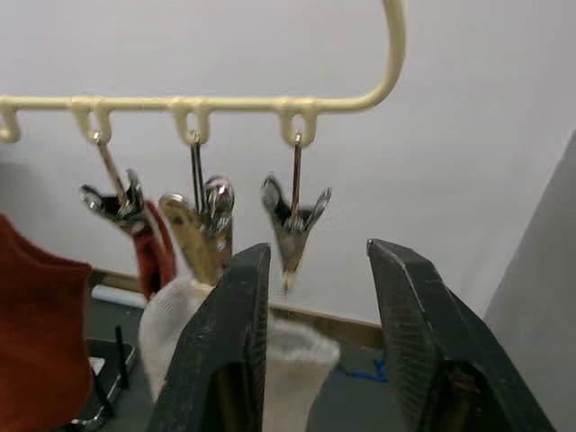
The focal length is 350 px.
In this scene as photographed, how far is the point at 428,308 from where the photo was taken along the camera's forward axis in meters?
0.069

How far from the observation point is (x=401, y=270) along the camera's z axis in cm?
7.8

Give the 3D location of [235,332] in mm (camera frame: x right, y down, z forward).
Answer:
(-10, 22, 66)

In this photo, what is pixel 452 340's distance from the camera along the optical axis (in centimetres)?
6.3

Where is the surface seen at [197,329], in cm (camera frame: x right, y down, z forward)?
(-1.8, 2.3, 6.8)

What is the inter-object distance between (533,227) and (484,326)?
87.4cm

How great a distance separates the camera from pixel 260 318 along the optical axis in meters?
0.074

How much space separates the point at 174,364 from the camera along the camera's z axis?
6.3 cm

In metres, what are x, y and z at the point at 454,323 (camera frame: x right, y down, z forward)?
(0.032, 0.021, 0.066)

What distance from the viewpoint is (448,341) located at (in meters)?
0.063

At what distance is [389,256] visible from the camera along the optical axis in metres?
0.086

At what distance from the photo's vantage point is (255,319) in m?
0.069

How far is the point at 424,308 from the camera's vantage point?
6.9 cm

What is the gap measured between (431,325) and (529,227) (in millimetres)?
892
